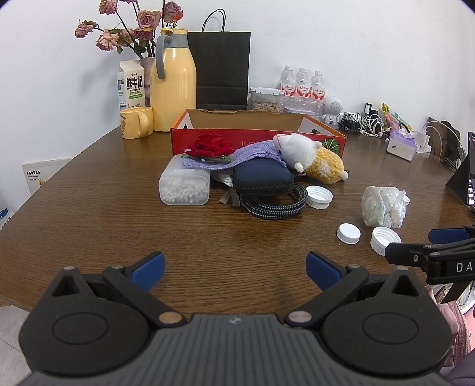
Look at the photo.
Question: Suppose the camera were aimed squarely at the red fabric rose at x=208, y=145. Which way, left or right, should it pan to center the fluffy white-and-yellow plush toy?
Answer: right

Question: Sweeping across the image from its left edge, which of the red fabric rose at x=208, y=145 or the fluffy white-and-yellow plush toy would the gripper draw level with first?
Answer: the red fabric rose

